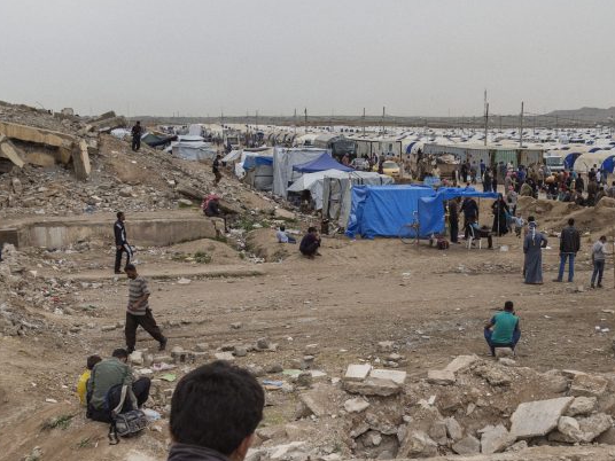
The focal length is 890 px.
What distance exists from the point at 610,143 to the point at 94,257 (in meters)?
44.7

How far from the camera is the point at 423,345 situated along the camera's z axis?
13.4 metres

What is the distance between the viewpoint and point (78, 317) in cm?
1595

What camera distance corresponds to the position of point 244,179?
37845 millimetres

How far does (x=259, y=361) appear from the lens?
464 inches

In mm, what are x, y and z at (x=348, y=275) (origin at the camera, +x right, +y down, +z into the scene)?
(919, 1012, 19707)

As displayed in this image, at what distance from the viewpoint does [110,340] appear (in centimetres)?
1429

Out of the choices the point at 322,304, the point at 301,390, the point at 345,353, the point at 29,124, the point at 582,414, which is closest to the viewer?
the point at 582,414

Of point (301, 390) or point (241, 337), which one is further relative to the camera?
point (241, 337)

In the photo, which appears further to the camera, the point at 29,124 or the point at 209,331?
the point at 29,124

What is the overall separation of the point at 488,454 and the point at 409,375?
2527mm

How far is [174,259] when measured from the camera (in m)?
21.7

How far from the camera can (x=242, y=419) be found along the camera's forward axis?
7.55ft

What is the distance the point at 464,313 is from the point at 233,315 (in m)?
4.09

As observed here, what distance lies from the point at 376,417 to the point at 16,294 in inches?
368

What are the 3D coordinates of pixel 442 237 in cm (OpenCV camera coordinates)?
(358, 20, 2343)

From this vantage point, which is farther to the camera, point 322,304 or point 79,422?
point 322,304

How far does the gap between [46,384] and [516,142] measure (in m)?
50.8

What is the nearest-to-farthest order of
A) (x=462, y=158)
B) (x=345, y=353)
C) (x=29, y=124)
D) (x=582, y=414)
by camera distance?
(x=582, y=414) < (x=345, y=353) < (x=29, y=124) < (x=462, y=158)

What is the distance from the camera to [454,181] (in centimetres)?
4066

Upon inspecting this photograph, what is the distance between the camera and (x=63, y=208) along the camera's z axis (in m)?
26.2

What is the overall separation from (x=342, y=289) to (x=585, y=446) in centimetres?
1063

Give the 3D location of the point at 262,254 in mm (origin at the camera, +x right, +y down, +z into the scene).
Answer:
(-1079, 615, 22569)
